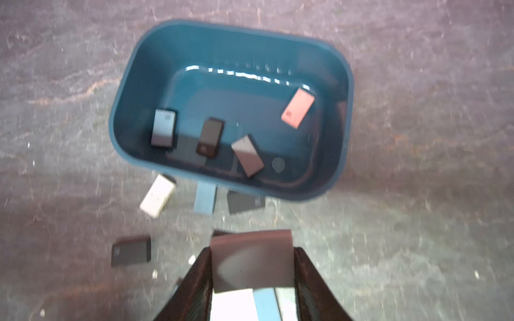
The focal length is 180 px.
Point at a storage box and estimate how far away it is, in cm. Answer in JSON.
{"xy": [236, 47], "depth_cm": 22.2}
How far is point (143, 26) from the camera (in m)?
0.292
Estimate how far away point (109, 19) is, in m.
0.298
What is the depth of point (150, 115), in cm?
24.0
